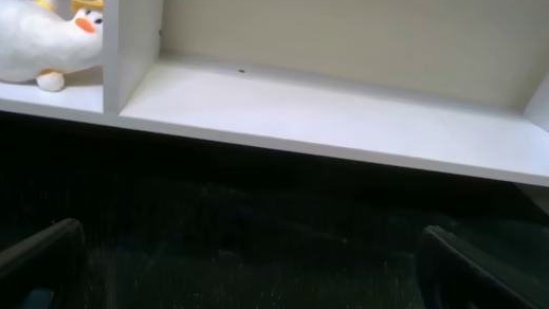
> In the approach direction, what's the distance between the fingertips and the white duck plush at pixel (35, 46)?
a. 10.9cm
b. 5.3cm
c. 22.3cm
c.
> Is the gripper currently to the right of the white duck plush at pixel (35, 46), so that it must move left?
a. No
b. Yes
b.
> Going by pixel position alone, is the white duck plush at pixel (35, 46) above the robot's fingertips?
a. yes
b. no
a.
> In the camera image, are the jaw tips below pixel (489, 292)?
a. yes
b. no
b.
